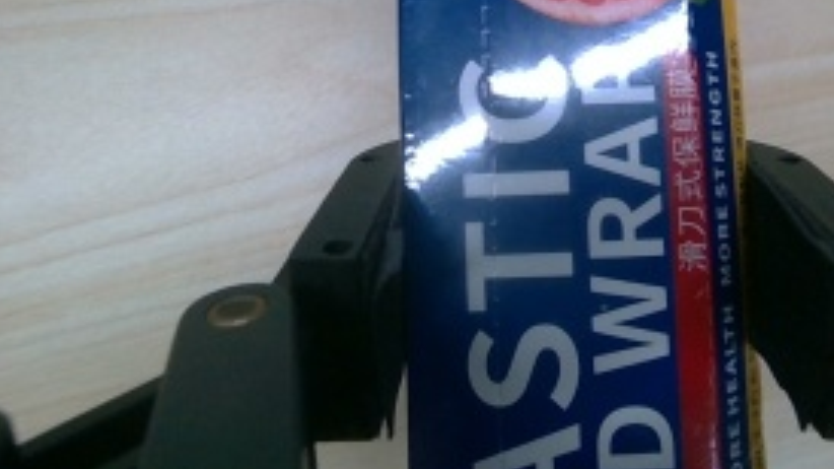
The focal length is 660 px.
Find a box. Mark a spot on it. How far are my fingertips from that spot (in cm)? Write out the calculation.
Where the fingertips would meet: at (568, 193), depth ≈ 11.4 cm
Box: at (585, 394), depth ≈ 8.3 cm
Ahead = object depth − fingertip depth = 8.3 − 11.4 = -3.1 cm
Right of the fingertips ≈ 0.0 cm
Down from the fingertips ≈ 2.3 cm
Distance = √(ahead² + right² + down²) = √((-3.1)² + 0.0² + 2.3²) = 3.9 cm
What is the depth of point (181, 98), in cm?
13.2
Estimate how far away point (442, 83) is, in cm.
9.0
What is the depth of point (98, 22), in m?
0.131
